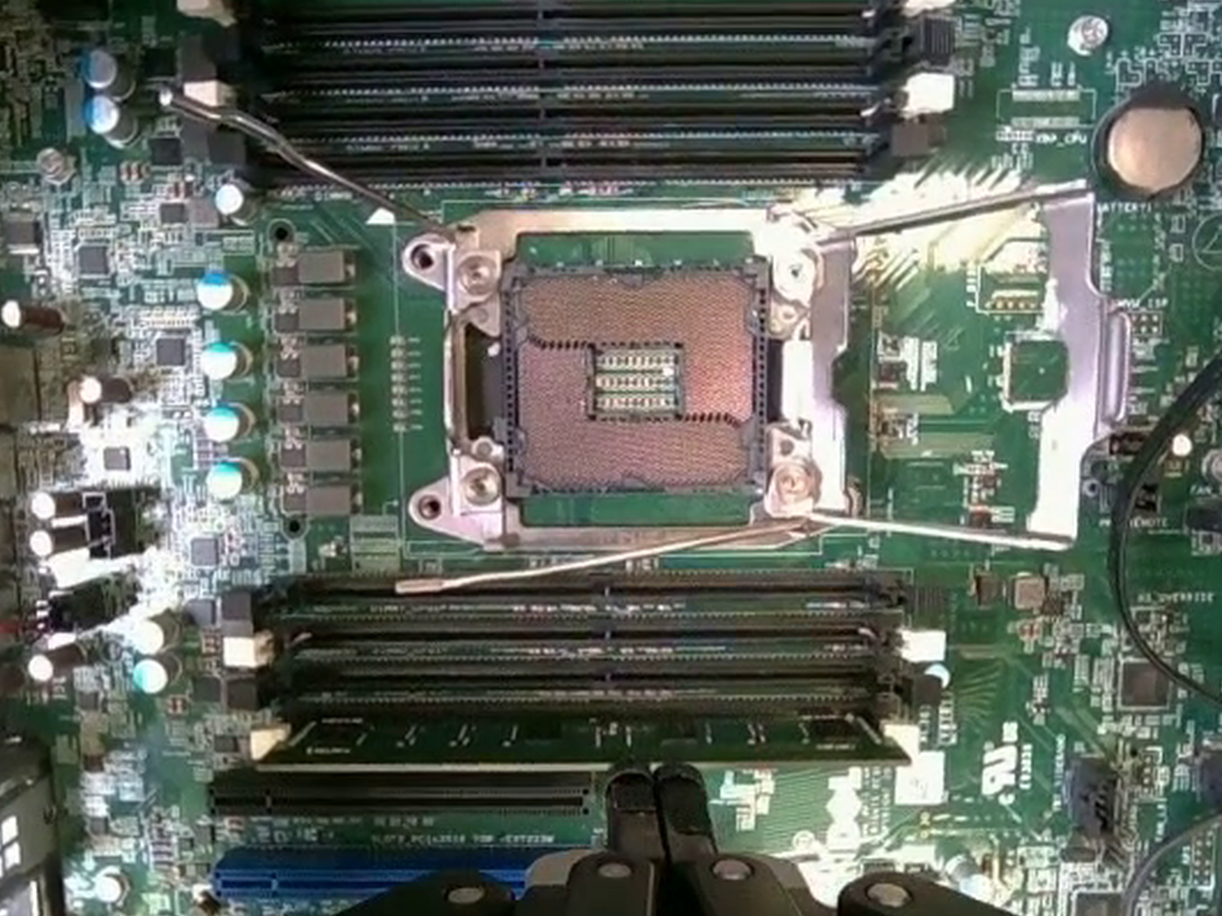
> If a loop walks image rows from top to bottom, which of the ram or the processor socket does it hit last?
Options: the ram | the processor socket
the ram
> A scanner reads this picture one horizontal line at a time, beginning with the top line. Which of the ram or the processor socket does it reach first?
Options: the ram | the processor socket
the processor socket
